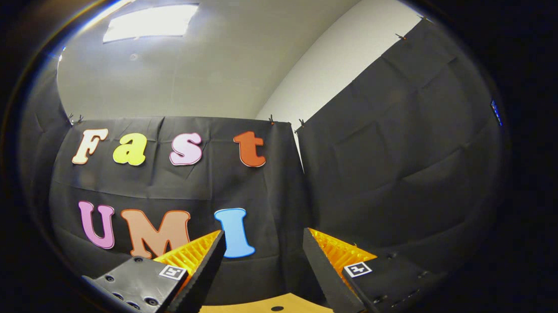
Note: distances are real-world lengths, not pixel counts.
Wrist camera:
how far is it point (x=126, y=121) to point (x=215, y=152)
Tell me briefly.
Answer:
~72.1 cm
What is the direct line distance between point (x=254, y=265) and point (x=389, y=153)? Answer in a sentence.
Answer:
I get 86.2 cm.
Tell me how far into the scene point (x=215, y=152) sits, measured from the camera. Answer in a sentence.
Answer:
It's about 88.7 cm away.
depth from camera for point (x=227, y=210)
Tell me briefly.
Answer:
Looks like 72.8 cm.
